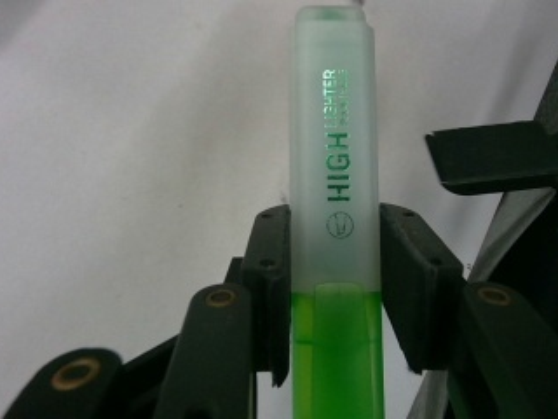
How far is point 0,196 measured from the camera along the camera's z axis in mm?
168

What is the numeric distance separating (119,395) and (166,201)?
0.416 ft

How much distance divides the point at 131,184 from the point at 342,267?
0.410ft

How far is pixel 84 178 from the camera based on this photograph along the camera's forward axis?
0.17m

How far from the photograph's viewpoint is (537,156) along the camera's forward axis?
0.389ft

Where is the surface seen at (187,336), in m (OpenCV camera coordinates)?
(-0.014, 0.020, 0.059)

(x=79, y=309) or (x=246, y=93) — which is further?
(x=246, y=93)

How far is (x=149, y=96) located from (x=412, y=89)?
140mm

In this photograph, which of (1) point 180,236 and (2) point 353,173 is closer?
(2) point 353,173

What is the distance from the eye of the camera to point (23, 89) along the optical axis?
0.581 feet

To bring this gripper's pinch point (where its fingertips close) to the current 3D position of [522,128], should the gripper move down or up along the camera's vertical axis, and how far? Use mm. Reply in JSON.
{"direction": "up", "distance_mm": 36}

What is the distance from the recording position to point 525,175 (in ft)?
0.38

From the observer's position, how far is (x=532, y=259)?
30.5cm

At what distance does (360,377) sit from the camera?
8.1cm

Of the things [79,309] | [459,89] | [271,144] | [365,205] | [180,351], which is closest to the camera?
[180,351]

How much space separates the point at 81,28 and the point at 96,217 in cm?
9.2

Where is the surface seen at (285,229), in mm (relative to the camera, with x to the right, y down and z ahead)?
(2, 5, 87)

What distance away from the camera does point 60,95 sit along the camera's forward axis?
0.18 m

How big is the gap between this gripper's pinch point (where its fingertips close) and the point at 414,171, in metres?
0.11

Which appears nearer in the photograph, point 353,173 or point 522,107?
point 353,173

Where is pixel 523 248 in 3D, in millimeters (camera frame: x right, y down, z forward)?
(209, 33, 308)

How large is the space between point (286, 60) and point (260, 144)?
0.05 metres

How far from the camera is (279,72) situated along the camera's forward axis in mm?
198

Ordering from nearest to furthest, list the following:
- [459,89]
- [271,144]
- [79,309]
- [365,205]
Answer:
[365,205]
[79,309]
[271,144]
[459,89]

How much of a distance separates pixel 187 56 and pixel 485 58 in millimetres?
173

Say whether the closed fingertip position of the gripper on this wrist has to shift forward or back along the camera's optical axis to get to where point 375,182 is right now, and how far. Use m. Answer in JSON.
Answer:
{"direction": "back", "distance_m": 0.025}

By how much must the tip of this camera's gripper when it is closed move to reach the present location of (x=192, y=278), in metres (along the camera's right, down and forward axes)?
(-0.056, 0.024, 0.061)
